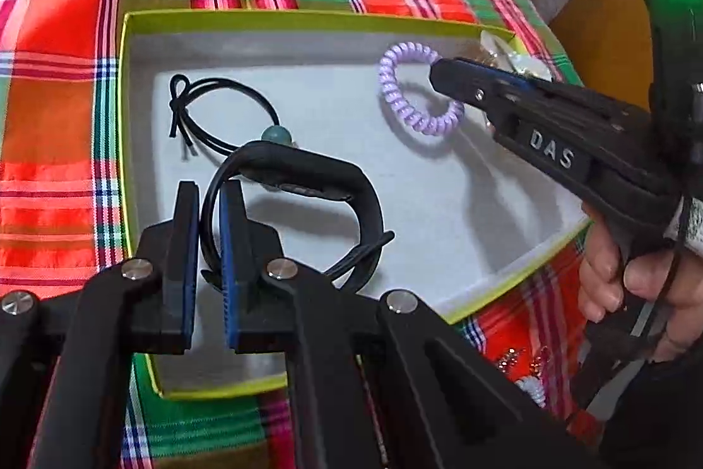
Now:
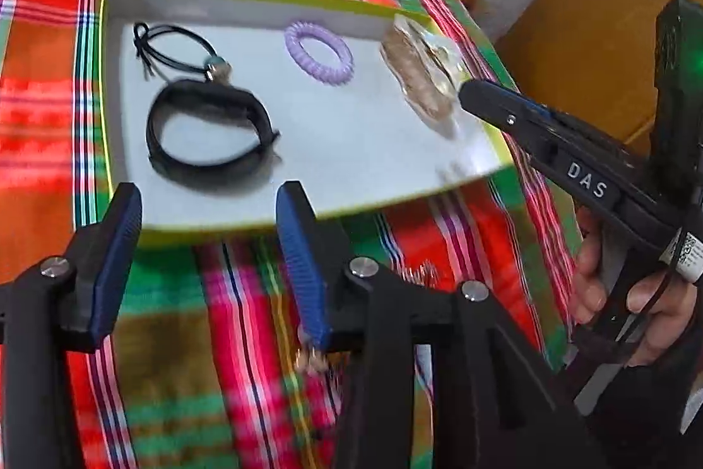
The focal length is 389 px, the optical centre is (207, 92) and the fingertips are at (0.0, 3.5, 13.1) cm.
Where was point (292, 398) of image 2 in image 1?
out of view
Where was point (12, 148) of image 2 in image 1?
[20, 260]
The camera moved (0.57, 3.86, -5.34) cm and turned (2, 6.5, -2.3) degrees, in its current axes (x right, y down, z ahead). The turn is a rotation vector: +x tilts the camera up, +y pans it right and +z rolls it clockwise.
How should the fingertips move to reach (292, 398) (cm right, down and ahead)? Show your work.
Match in image 1: out of view, so can't triangulate
Depth by eye ≈ 13.2 cm
Right of the camera ≈ 3.9 cm
Down from the camera ≈ 13.9 cm
From the fingertips = (right, down, depth) - fingertips = (3.9, 13.9, 13.2) - (0.0, 3.5, 13.1) = (3.9, 10.4, 0.1) cm
Between the fingers? no
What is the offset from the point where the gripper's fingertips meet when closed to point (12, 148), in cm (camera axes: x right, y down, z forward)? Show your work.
Match in image 1: (20, 260)
Lens distortion: too large to triangulate
Depth by eye ≈ 16.8 cm
Right of the camera ≈ -9.3 cm
Down from the camera ≈ 2.7 cm
From the fingertips = (right, down, depth) - fingertips = (-9.3, 2.7, 16.8) - (0.0, 3.5, 13.1) = (-9.3, -0.8, 3.7) cm
Between the fingers? no
